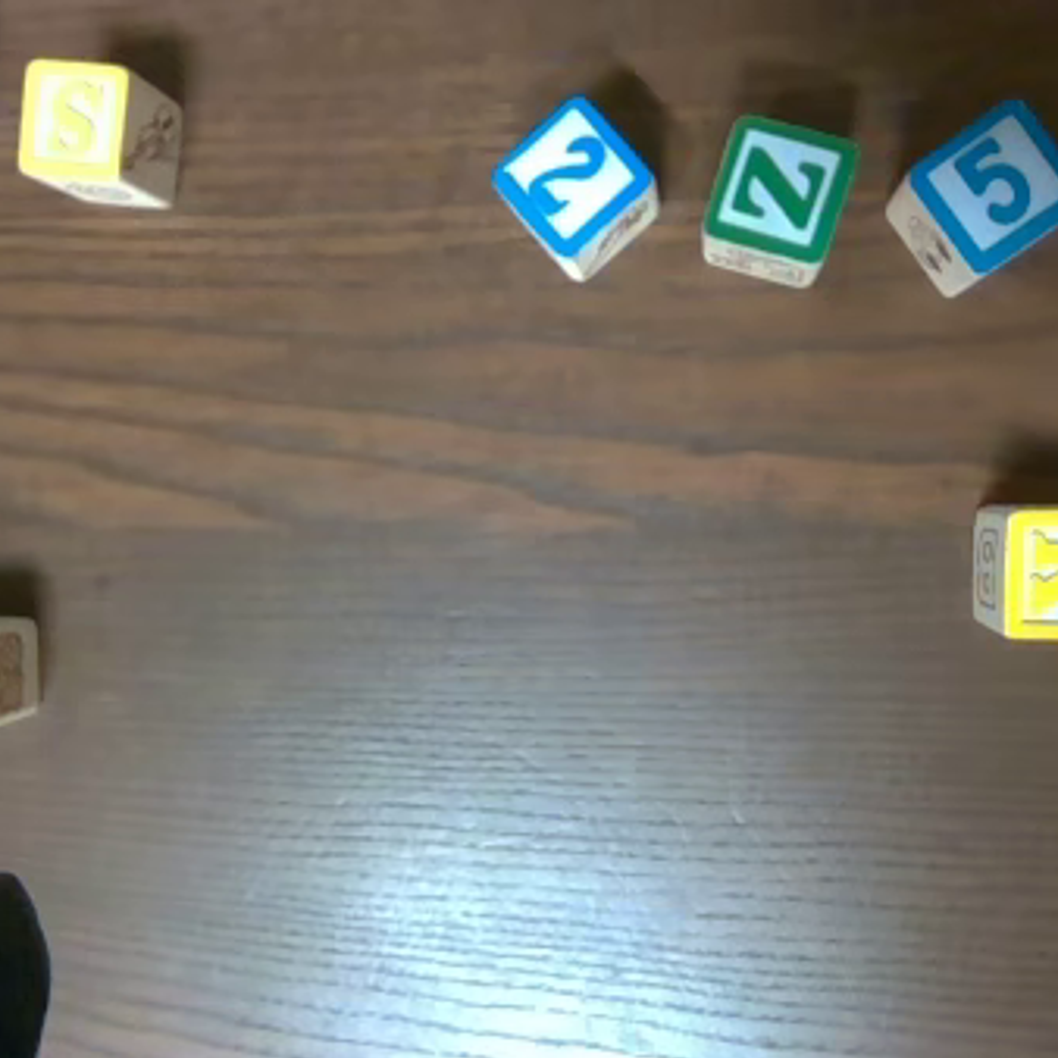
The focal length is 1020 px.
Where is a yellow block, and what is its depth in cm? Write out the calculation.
Pixel: (73, 95)
Endpoints: (69, 178), (79, 63)
Size in the image = √((79 − 69)² + (178 − 63)²) = 115 px
Real size ≈ 3.0 cm
Depth = focal length × real size ÷ size in the image = 1020 × 3.0 ÷ 115 = 26.6 cm
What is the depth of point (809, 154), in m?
0.237
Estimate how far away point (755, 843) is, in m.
0.281
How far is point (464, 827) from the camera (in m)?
0.296
